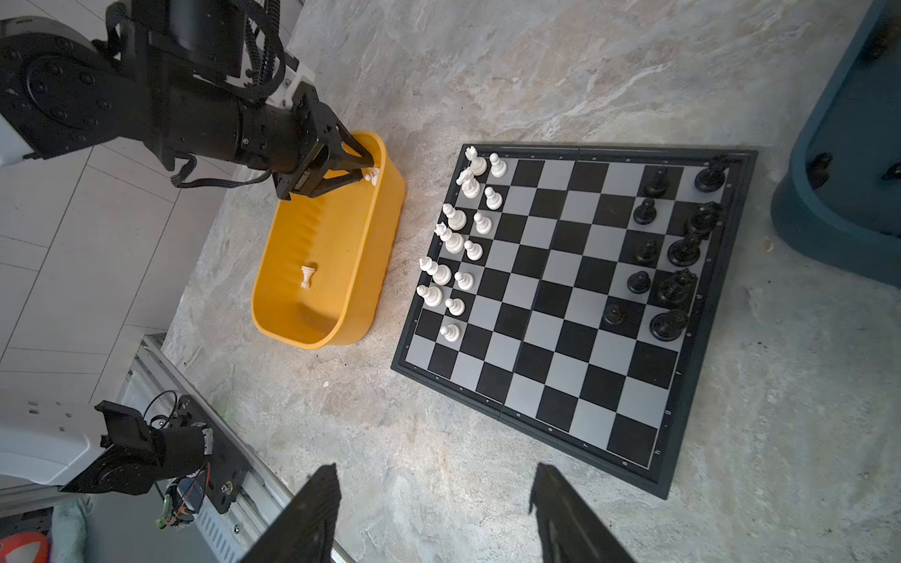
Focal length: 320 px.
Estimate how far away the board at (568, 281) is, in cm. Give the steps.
True size ≈ 25.1 cm
Edges: (528, 434), (604, 145)
Size in pixels = √((604 − 528)² + (434 − 145)²) = 299 px
Distance = focal length × true size ÷ size in pixels = 320 × 25.1 ÷ 299 = 26.9 cm
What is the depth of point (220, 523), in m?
0.434
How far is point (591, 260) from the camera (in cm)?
27.4
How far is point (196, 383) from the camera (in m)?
0.534
